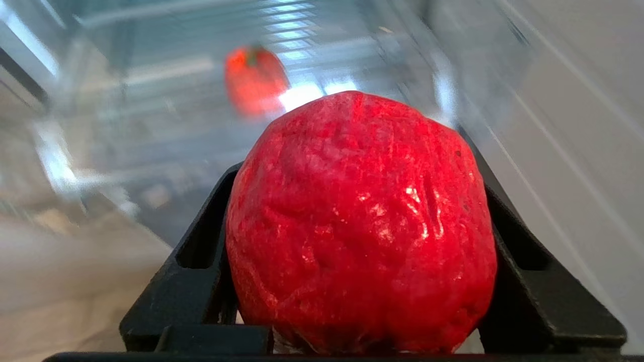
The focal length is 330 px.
Input: i need the depth for the spot at pixel (73, 22)
Output: I'd say 41.9 centimeters.
Input: i need the depth for the spot at pixel (93, 69)
Output: I'd say 45.2 centimeters.
Input: i need the depth for the spot at pixel (498, 181)
Output: I'd say 34.0 centimeters.
Input: How far apart, point to point, are the spot at pixel (73, 22) and the spot at pixel (93, 69)?
Output: It comes to 5.9 centimeters.
